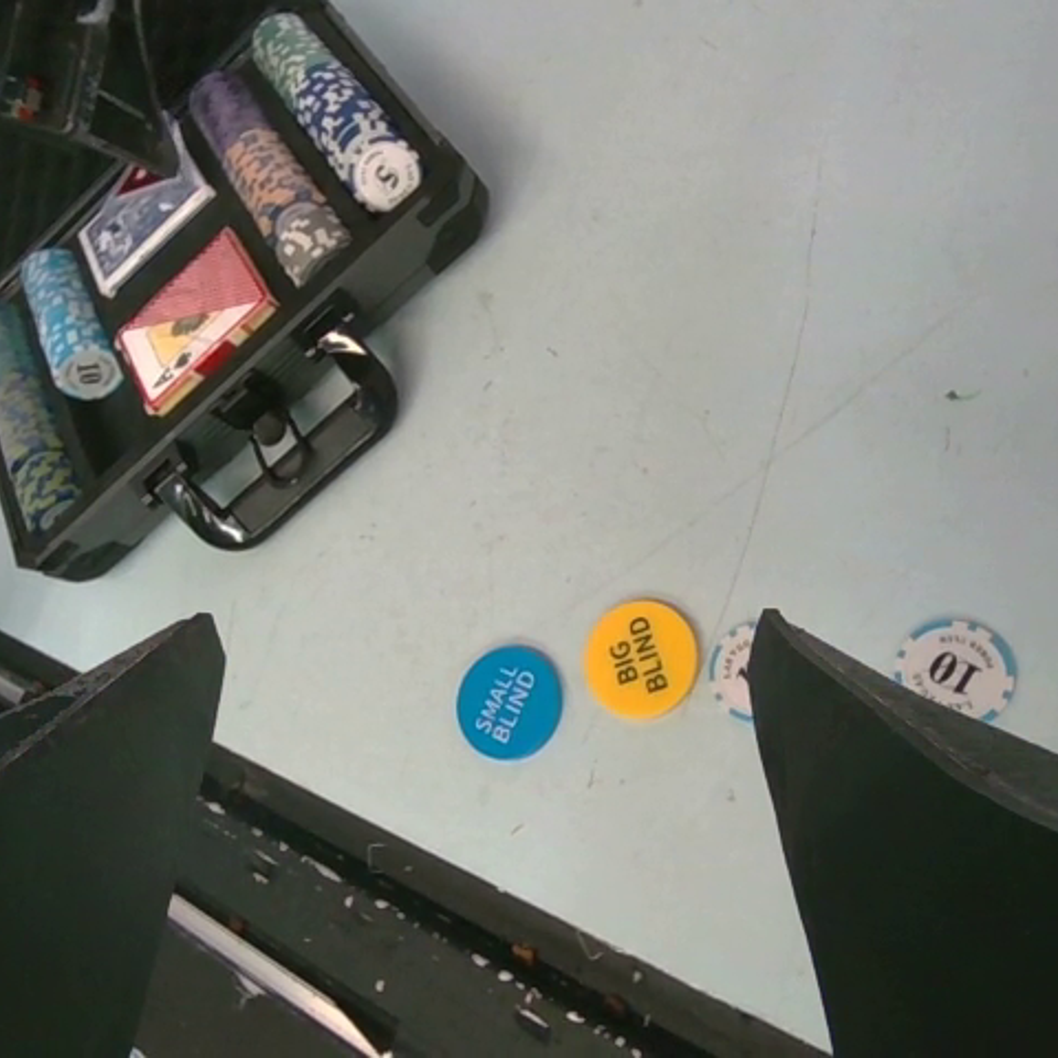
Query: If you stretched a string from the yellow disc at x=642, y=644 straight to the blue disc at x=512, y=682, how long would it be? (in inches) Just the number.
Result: 2.4
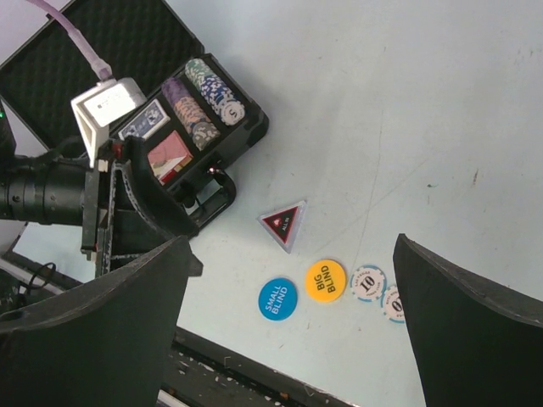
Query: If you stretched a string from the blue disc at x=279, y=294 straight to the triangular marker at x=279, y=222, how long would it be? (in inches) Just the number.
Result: 3.8
